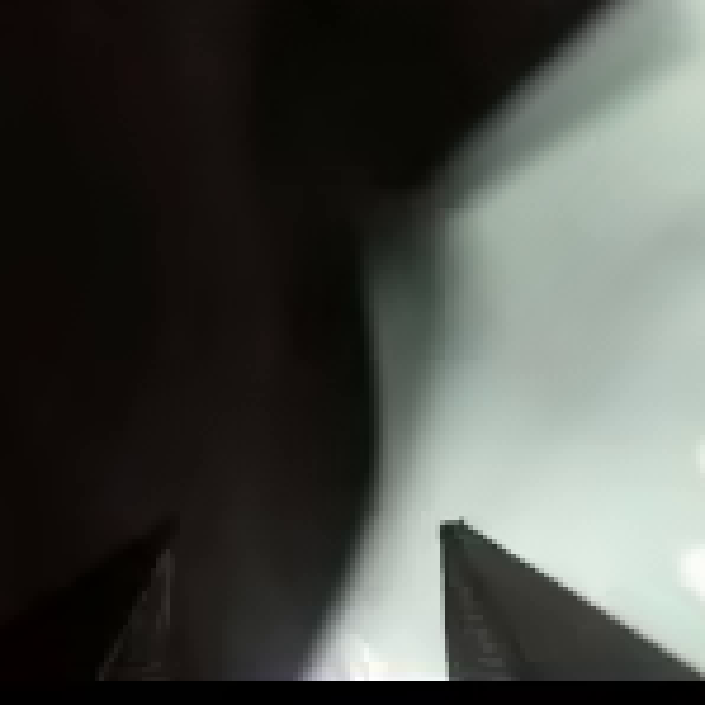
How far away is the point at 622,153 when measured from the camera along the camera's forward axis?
0.16m

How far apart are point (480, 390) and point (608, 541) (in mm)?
35

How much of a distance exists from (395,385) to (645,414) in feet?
0.15

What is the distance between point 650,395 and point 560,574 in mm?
45

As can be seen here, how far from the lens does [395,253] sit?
0.19 m

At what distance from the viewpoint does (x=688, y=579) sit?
18.9 centimetres

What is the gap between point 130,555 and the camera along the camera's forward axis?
0.17 meters

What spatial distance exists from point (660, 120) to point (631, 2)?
0.056 ft

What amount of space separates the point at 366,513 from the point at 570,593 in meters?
0.07

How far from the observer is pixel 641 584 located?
0.20 metres

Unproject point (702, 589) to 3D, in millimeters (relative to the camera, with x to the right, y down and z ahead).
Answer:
(60, 40, 189)

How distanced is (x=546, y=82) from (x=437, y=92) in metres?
0.02

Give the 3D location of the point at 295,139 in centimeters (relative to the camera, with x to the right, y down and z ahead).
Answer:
(-1.0, -3.8, 19.0)

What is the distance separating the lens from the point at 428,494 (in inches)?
8.33

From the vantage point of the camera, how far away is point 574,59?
16.0 cm

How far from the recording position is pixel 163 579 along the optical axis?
17.7 cm

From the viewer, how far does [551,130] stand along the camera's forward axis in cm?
16.6

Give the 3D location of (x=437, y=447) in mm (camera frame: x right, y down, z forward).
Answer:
(16, 18, 205)

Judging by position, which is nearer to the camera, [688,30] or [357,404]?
[688,30]
